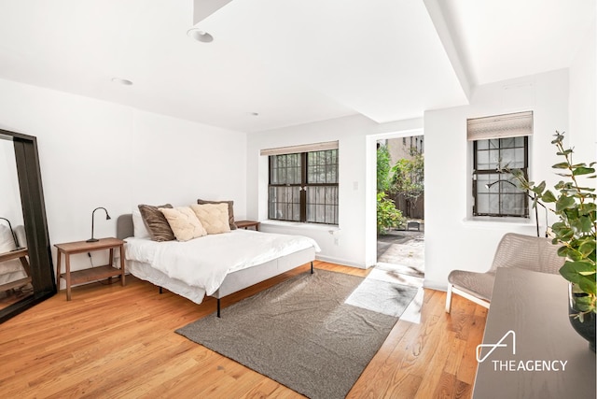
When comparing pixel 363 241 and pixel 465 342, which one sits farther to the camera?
pixel 363 241

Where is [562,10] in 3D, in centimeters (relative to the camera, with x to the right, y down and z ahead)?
(167, -120, 180)

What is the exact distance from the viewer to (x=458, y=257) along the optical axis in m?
3.13

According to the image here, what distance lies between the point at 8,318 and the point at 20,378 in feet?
3.77

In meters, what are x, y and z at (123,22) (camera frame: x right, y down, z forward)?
(-1.18, -1.19, 1.91)

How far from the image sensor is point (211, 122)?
15.3 feet

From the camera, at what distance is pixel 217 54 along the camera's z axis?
7.69ft

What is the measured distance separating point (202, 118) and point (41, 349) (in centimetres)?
330

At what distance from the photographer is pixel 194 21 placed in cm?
163

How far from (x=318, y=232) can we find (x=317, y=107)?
193 cm

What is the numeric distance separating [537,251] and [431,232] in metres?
1.07

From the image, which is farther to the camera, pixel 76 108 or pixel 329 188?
pixel 329 188

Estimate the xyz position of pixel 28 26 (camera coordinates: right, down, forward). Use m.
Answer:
(-1.87, -1.19, 1.96)

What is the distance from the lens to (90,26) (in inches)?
77.0

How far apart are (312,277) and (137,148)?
9.74ft

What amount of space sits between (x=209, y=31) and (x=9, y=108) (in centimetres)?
275

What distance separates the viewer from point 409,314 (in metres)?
2.66

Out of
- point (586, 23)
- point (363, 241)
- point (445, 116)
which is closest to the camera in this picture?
point (586, 23)

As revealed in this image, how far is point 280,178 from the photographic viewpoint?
17.7ft

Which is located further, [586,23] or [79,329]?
[79,329]

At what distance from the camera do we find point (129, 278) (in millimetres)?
3729

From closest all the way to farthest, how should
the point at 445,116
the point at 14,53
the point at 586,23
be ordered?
1. the point at 586,23
2. the point at 14,53
3. the point at 445,116

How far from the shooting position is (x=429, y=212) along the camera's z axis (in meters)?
3.30
